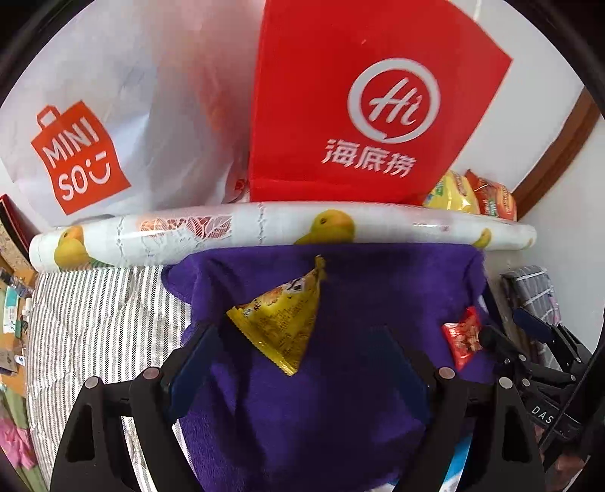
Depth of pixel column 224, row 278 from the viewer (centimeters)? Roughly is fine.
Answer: Approximately 17 centimeters.
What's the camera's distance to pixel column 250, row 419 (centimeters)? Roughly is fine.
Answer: Approximately 14 centimeters.
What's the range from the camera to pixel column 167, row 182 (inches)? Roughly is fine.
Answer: Approximately 6 inches.
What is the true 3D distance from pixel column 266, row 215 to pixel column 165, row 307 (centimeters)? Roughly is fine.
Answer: Approximately 12 centimeters.
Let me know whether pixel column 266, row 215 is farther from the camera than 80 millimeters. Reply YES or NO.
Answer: YES.
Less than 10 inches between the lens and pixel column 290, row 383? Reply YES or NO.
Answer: YES.
